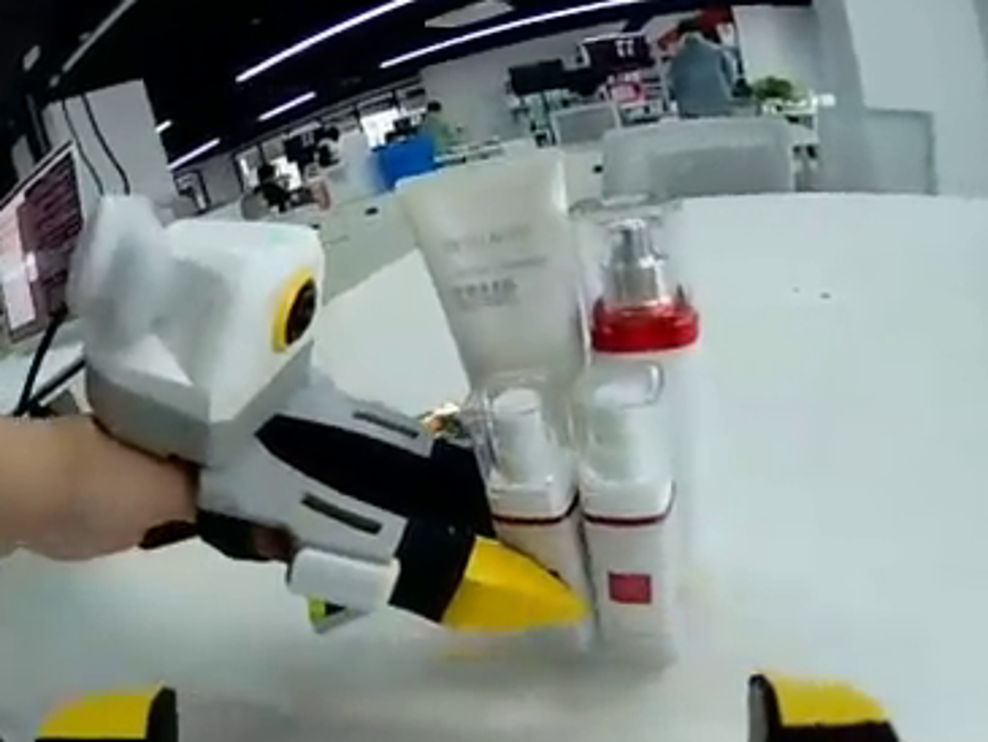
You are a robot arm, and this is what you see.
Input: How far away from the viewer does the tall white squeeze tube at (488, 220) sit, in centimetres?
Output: The tall white squeeze tube at (488, 220) sits about 18.6 centimetres away.
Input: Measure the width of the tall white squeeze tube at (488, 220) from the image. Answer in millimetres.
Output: About 51 millimetres.
